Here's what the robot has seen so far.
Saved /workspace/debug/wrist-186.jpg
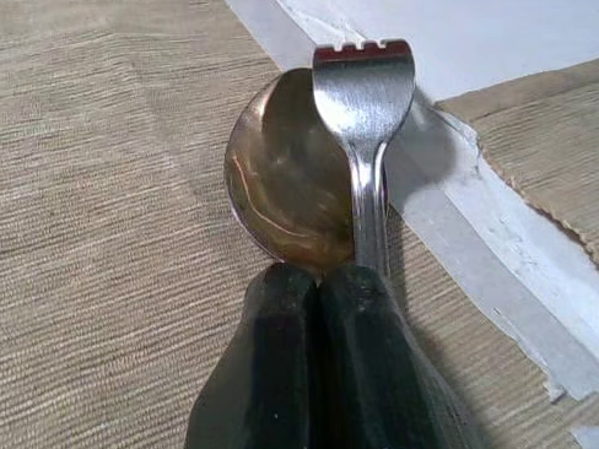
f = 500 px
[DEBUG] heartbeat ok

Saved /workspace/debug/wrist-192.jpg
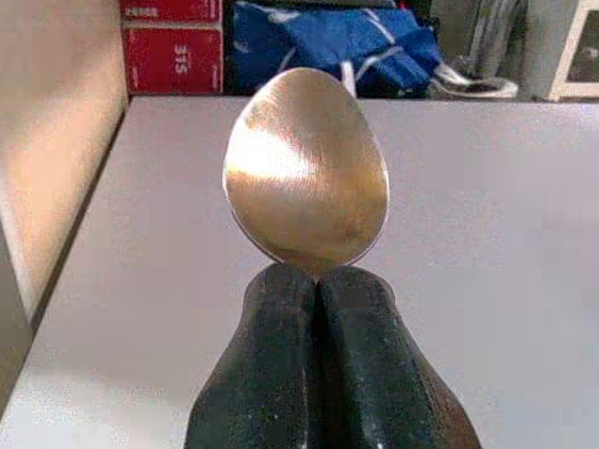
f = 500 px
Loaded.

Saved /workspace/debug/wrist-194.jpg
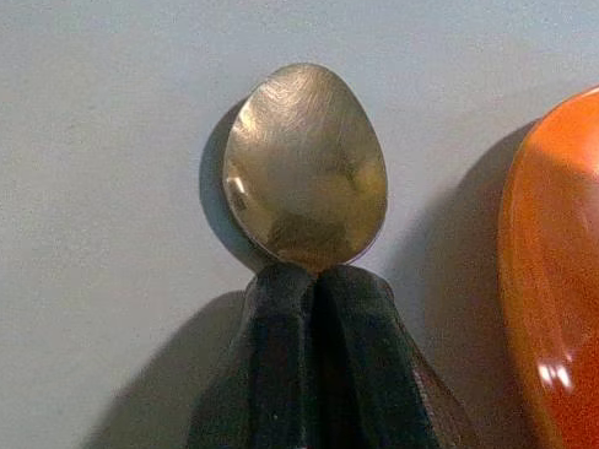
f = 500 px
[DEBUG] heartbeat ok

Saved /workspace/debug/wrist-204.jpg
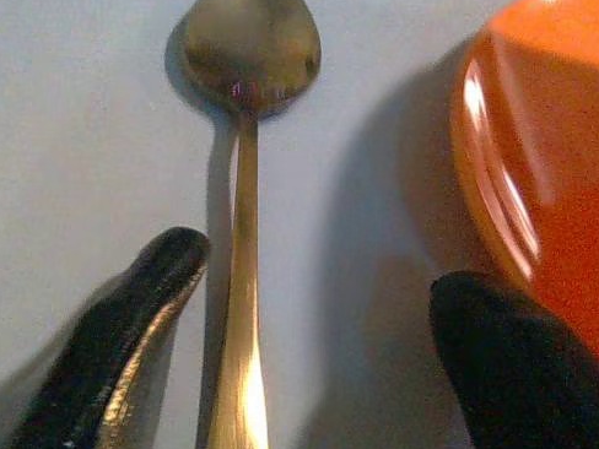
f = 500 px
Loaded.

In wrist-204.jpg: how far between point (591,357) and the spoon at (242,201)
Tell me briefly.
Looks like 73 millimeters.
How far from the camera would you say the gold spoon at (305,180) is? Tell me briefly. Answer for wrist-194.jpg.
Roughly 115 millimeters from the viewpoint.
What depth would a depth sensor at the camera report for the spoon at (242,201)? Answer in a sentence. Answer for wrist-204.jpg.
The depth is 114 millimeters.
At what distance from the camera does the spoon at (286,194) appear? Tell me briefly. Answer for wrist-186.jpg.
127 millimeters or so.
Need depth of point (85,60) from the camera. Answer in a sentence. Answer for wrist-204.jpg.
The camera is 133 millimeters from point (85,60).
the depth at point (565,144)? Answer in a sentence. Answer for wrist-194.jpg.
That's 137 millimeters.
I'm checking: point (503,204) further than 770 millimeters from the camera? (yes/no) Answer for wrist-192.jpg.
No
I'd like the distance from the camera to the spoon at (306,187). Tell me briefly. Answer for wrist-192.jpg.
Close to 128 millimeters.
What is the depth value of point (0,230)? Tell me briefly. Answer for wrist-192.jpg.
Estimated at 235 millimeters.
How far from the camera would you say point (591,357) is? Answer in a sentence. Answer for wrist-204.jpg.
The camera is 70 millimeters from point (591,357).
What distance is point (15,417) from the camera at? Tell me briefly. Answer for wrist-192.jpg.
Maybe 195 millimeters.
